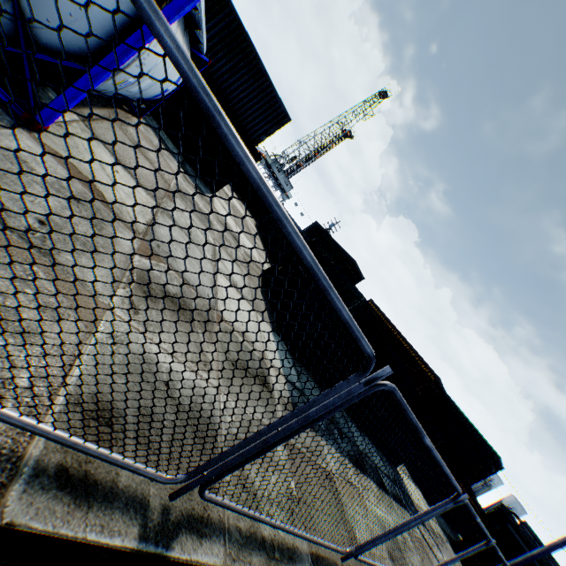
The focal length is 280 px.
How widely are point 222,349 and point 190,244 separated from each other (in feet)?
9.80

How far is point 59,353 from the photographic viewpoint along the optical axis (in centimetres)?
236

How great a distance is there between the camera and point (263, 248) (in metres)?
20.5

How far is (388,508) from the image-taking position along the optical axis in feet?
29.6

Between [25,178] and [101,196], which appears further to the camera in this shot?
[101,196]

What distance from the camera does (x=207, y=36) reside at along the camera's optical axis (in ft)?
47.9

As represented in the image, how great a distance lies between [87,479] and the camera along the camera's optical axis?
2.00 metres

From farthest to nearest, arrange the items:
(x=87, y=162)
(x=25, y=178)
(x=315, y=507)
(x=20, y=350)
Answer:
(x=315, y=507)
(x=25, y=178)
(x=20, y=350)
(x=87, y=162)

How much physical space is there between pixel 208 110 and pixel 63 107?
13.7ft

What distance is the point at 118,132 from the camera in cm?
695

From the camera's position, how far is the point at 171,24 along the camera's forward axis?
371 cm

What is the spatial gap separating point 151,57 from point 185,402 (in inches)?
210

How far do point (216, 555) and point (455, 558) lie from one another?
690 cm

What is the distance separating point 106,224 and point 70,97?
1679mm

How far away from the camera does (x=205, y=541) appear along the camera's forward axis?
100 inches

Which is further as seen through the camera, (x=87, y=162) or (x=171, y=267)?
(x=171, y=267)

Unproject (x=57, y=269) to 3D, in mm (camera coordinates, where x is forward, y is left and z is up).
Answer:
(2854, 2269, 138)

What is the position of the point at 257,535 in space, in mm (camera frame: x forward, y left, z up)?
(3174, 283, -2832)

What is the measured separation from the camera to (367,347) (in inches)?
79.6

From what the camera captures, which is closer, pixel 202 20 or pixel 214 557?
pixel 214 557

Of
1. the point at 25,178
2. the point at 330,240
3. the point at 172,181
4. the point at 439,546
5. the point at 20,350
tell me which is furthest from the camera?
the point at 330,240

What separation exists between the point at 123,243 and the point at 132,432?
275 cm

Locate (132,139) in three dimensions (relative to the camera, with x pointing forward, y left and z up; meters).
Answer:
(7.57, 4.04, 3.85)
